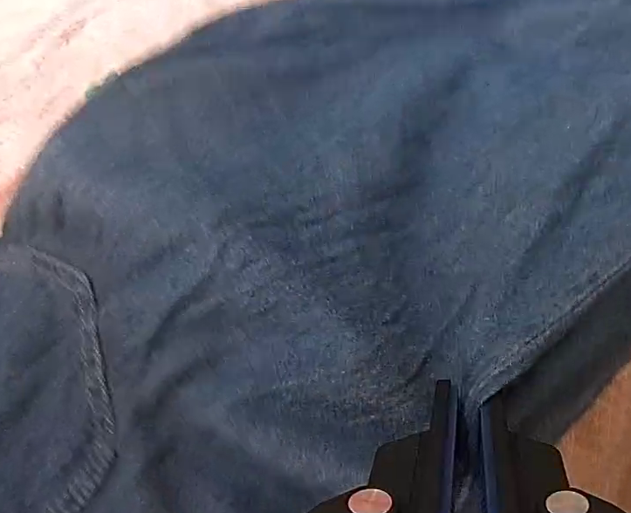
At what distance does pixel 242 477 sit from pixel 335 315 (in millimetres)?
46

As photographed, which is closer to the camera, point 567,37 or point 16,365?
point 16,365

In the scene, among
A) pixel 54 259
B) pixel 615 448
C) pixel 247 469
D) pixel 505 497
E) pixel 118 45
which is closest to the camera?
pixel 505 497

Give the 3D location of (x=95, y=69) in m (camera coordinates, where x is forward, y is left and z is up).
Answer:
(0.296, 0.140, 0.111)

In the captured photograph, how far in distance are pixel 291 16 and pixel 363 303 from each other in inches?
4.80

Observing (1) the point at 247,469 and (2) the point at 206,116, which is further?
(2) the point at 206,116

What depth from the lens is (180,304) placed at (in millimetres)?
142

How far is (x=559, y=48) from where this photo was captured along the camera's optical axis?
175 millimetres

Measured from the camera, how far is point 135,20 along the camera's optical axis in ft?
1.06

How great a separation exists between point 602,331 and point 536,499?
0.252 ft

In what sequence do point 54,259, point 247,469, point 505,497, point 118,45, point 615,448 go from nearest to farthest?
point 505,497
point 247,469
point 615,448
point 54,259
point 118,45

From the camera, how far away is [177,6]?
1.043ft

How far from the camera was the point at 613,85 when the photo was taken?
0.16 meters

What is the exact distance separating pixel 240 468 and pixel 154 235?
0.226 feet

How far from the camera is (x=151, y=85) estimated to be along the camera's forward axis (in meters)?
0.18

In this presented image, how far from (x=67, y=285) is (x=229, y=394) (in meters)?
0.07

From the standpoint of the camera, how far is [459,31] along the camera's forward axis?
0.18m

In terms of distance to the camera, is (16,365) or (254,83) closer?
(16,365)

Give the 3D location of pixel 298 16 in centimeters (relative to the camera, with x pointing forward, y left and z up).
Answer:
(19.4, 1.1, 9.2)

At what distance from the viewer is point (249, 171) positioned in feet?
0.52

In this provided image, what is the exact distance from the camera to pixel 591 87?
0.16 m

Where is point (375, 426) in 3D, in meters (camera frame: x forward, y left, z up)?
(0.120, -0.013, -0.039)

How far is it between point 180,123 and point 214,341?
0.251 ft
